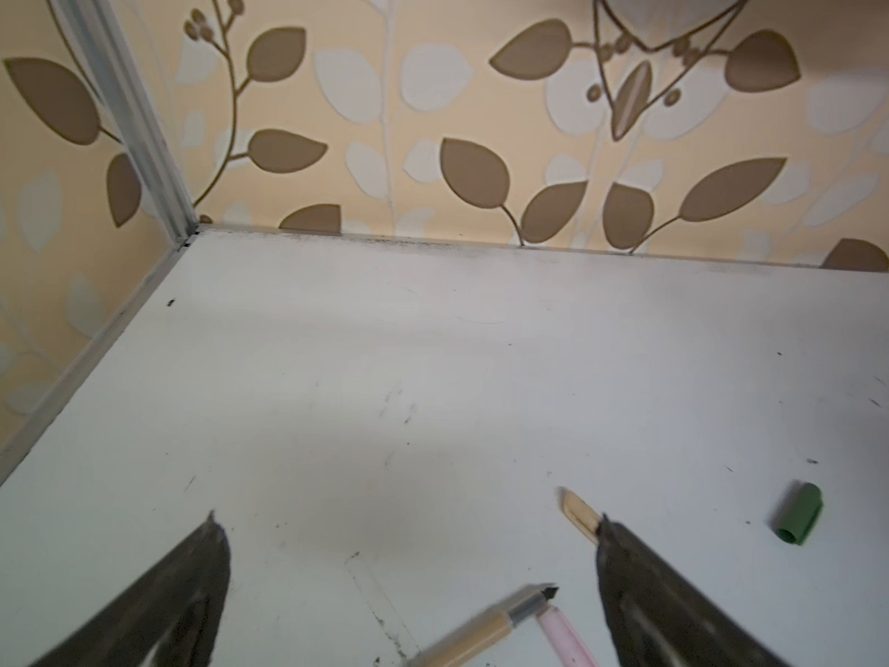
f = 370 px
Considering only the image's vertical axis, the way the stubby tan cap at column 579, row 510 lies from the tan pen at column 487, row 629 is up.
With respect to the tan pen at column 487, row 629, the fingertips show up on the left side of the frame.
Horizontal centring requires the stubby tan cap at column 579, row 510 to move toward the left.
